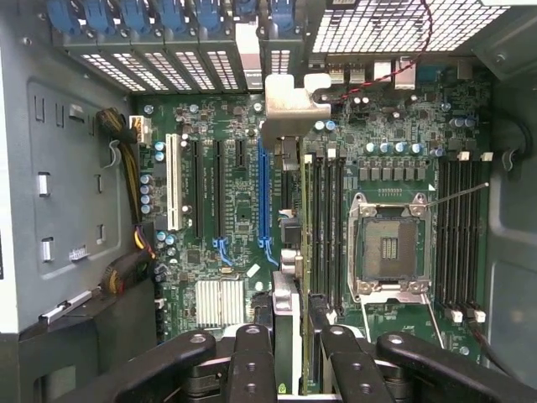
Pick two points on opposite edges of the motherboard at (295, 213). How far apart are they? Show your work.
True span: about 31.6 cm
Edge pixels: (143, 213), (486, 213)
Apparent span = 486 - 143 = 343 px
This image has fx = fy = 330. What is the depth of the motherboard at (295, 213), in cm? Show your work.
Depth = focal length * true span / apparent span = 330 * 31.6 / 343 = 30.4 cm
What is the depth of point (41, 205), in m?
0.19
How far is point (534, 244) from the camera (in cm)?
25.2
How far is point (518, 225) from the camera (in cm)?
27.1
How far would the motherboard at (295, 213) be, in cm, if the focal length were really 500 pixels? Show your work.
Depth = focal length * true span / apparent span = 500 * 31.6 / 343 = 46.1 cm
